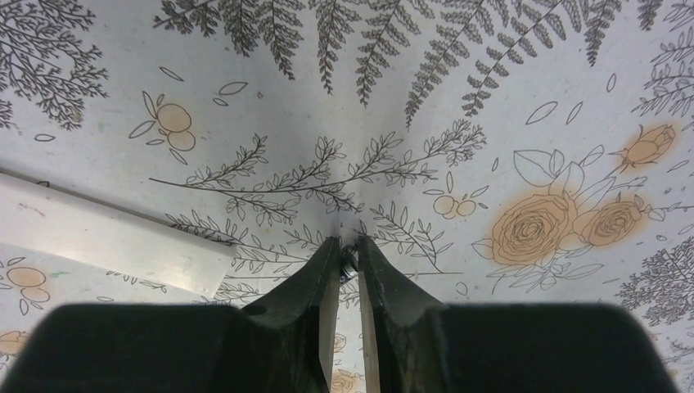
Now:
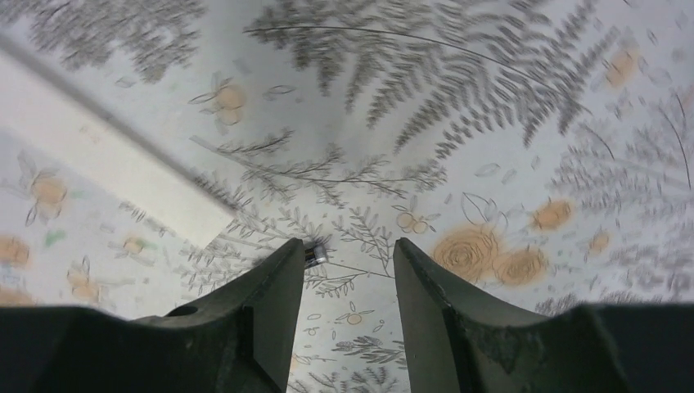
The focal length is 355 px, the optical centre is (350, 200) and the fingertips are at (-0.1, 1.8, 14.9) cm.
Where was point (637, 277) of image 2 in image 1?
out of view
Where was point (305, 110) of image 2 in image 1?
[272, 105]
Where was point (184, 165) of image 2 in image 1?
[155, 213]
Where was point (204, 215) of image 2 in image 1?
[199, 261]
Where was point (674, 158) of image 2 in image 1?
out of view
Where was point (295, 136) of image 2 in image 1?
[271, 142]
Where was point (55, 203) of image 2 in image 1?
[39, 286]
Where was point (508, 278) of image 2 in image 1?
[598, 239]
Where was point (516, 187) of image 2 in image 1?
[589, 123]
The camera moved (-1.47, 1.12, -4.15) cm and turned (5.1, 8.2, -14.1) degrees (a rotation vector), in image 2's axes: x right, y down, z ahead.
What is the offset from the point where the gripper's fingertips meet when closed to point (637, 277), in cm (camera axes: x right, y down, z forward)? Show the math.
Match in image 1: out of view, so can't triangulate
Estimated depth ≈ 24.0 cm
Right of the camera ≈ 19.7 cm
Down from the camera ≈ 5.3 cm
Offset = (right, down, depth) - fingertips = (19.7, 5.3, 24.0) - (-0.1, 1.8, 14.9) = (19.8, 3.5, 9.1) cm
Is that point where the fingertips would close? no
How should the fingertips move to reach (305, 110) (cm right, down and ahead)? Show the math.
Match in image 1: (272, 105)
Lens distortion: small
Without the rotation = (272, 105) rotated by (-5.1, -8.2, 14.1) degrees = (242, 112)
Shift in x = 242 - 305 = -63 px
Pixels from centre = 242 - 350 = -108 px
Depth = (focal length × move right - pixels from centre × move ahead) / shift = (355 × (-1.47) - (-108) × (-4.15)) / (-63) = (-521.85 - 448.2) / (-63) = -970.05 / (-63) = 15.4 cm
Right of the camera = (x - centre x) × depth / focal length = (305 - 350) × 15.4 / 355 = -2.0 cm
Down from the camera = (y - centre y) × depth / focal length = (110 - 200) × 15.4 / 355 = -3.9 cm
Offset = (right, down, depth) - fingertips = (-2.0, -3.9, 15.4) - (-0.1, 1.8, 14.9) = (-1.9, -5.7, 0.5) cm
Is that point where the fingertips would close? no
